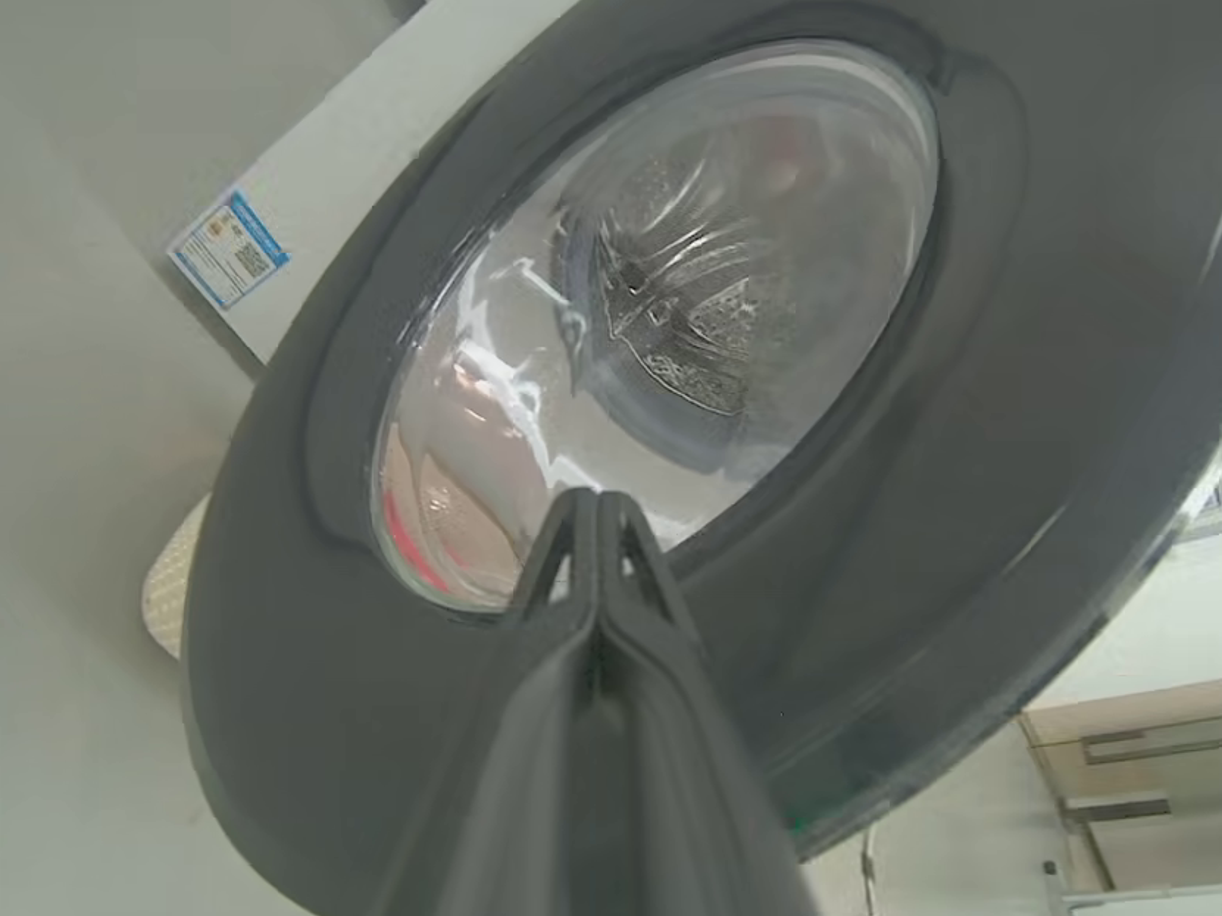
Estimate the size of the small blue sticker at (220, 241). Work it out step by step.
Actual size ~ 6.8 cm
Edges: (201, 217), (256, 285)
Size in the image = sqrt((256 - 201)**2 + (285 - 217)**2) = 87 px
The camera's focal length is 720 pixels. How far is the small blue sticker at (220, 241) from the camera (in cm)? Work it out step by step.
Depth = focal length * actual size / size in the image = 720 * 6.8 / 87 = 56.3 cm
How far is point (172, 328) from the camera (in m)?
0.59
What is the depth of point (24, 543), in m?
0.45
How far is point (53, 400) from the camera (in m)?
0.49
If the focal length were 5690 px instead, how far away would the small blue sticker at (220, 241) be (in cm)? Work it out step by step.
Depth = focal length * actual size / size in the image = 5690 * 6.8 / 87 = 444.7 cm
